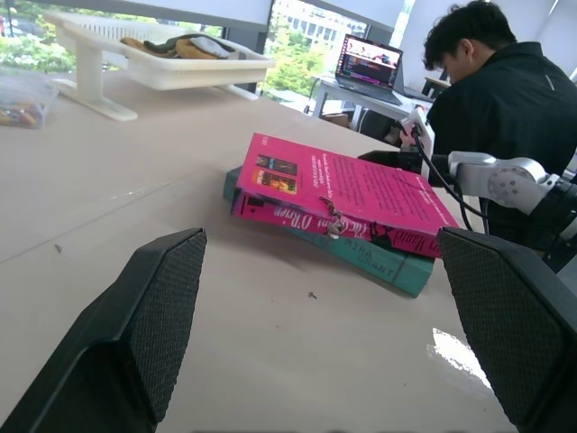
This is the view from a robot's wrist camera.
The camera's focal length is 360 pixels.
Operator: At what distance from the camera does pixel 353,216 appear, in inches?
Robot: Around 12.4 inches.
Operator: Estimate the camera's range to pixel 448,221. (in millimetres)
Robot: Somewhere near 354 millimetres.
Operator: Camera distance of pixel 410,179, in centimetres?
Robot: That's 42.8 centimetres.
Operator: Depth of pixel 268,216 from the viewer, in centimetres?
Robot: 31.1 centimetres or so.
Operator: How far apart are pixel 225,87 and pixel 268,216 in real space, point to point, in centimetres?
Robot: About 54.4 centimetres apart.
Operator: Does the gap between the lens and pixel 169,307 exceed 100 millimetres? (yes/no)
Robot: No.
